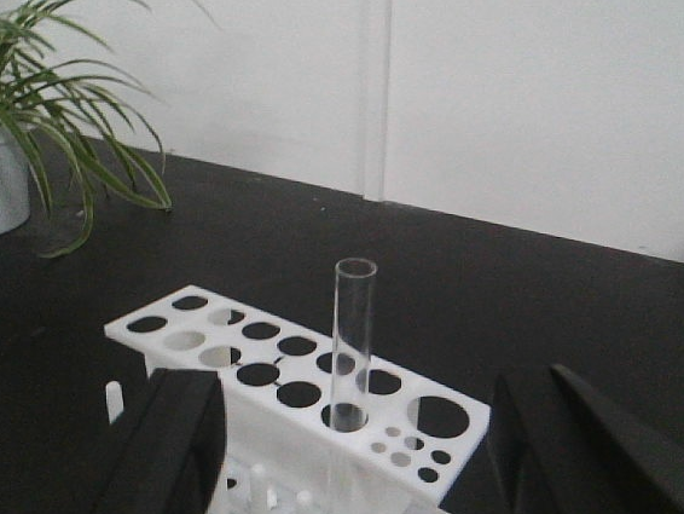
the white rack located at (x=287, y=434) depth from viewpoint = 32 cm
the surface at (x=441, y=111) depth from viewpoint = 78 cm
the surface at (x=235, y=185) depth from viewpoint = 91 cm
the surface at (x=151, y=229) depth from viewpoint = 75 cm
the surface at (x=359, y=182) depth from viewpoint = 89 cm
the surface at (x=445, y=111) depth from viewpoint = 78 cm
